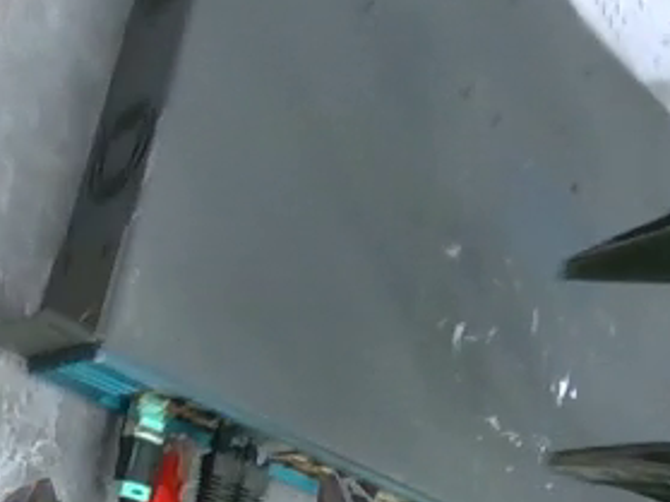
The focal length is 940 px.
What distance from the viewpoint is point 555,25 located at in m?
0.53

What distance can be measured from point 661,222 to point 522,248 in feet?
0.39

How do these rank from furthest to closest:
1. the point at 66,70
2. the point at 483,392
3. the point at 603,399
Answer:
the point at 603,399 > the point at 483,392 > the point at 66,70

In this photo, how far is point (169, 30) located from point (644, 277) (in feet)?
0.65

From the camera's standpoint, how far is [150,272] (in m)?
0.30

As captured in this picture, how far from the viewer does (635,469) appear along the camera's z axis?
0.32 meters

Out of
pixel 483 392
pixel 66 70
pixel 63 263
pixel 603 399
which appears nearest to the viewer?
pixel 63 263

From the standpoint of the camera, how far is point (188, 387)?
29.7cm

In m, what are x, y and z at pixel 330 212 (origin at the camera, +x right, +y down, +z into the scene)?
(-0.003, -0.014, 0.371)

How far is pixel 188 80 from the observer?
32.8 centimetres

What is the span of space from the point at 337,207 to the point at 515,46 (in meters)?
0.17

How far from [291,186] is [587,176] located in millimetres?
220

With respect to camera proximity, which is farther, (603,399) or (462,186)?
(603,399)

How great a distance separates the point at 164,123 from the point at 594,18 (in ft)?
1.15

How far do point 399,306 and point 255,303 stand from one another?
8.2 centimetres

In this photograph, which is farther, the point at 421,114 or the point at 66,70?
the point at 421,114

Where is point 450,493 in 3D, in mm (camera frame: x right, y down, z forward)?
(48, 100, 390)

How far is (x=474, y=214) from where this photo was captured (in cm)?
44.2

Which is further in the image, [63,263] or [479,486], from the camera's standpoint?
[479,486]

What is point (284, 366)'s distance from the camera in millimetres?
334

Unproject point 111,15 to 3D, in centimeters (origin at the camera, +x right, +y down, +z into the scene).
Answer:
(-8.5, -8.9, 36.4)

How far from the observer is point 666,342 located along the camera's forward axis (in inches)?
21.72

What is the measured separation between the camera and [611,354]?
506 millimetres
